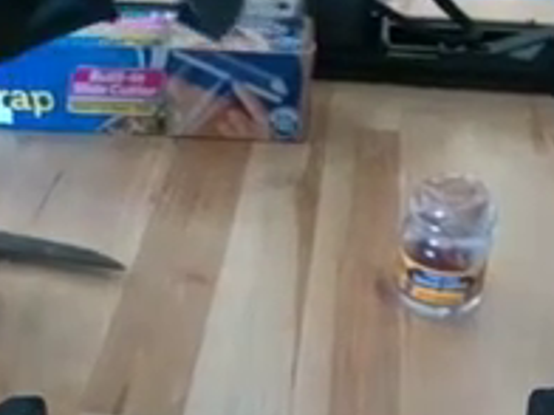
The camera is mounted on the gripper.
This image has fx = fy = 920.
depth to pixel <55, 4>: 36 centimetres
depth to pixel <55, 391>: 38 centimetres
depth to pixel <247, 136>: 56 centimetres
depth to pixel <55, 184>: 52 centimetres
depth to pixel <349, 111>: 60 centimetres
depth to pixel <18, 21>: 35 centimetres
